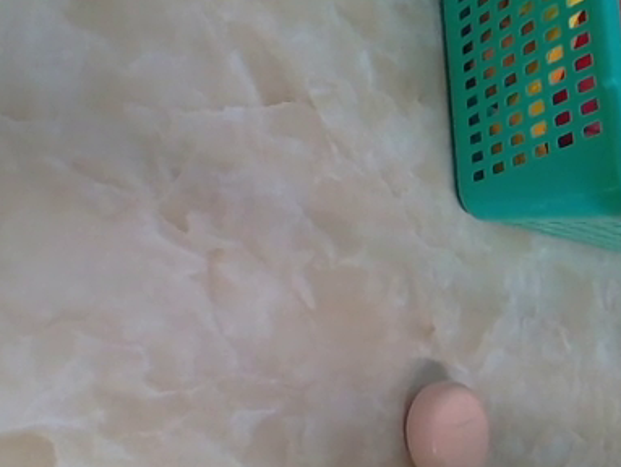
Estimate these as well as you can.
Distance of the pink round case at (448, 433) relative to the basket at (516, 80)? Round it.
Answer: 18 cm
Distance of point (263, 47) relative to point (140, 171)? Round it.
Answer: 9 cm
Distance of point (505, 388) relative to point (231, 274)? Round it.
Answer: 20 cm
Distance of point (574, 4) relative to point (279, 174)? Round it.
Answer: 16 cm
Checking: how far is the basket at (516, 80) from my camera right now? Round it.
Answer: 34 cm
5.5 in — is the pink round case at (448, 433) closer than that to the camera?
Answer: no
